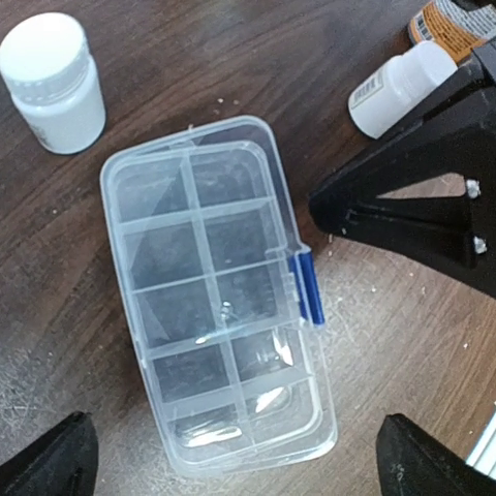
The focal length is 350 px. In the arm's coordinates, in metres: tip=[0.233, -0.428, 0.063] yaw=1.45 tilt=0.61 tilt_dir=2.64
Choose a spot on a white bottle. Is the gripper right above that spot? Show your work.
White bottle: at (47, 66)
Spot straight below the gripper: (211, 401)
Error right in the picture ≈ -0.062 m
Error up in the picture ≈ 0.108 m
Picture right, in the arm's axes = (cos(yaw), sin(yaw)) = (cos(1.45), sin(1.45)) = (0.121, 0.993)
Picture up, in the arm's axes = (-sin(yaw), cos(yaw)) = (-0.993, 0.121)
Move = error right × picture right + error up × picture up = -0.062 × (0.121, 0.993) + 0.108 × (-0.993, 0.121) = (-0.115, -0.048) m
Target = tip + move = (0.233, -0.428) + (-0.115, -0.048) = (0.118, -0.476) m
Length of the move = √((-0.115)² + (-0.048)²) = 0.125 m
Lined up (within 0.02 m)? 0.125 ≥ 0.02, so no
